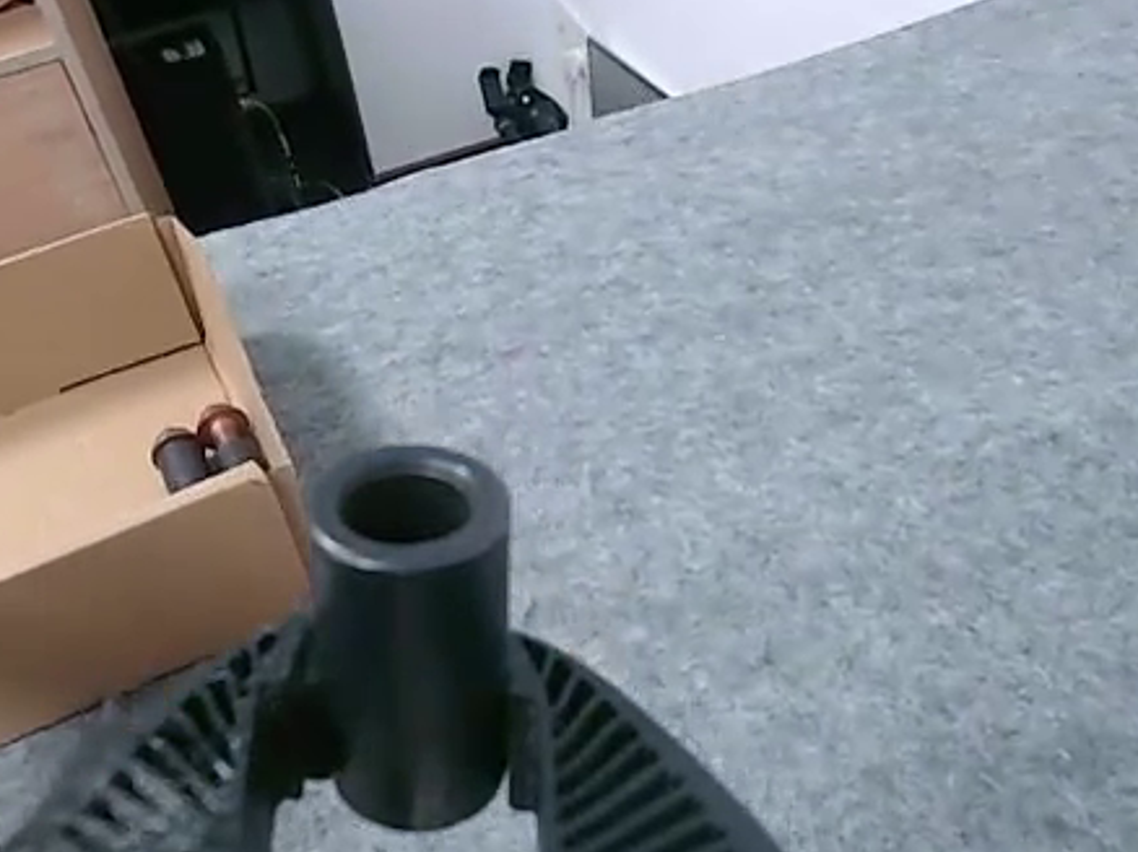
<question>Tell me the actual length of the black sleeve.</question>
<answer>roughly 4.3 centimeters</answer>
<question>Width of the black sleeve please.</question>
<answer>roughly 2.0 centimeters</answer>
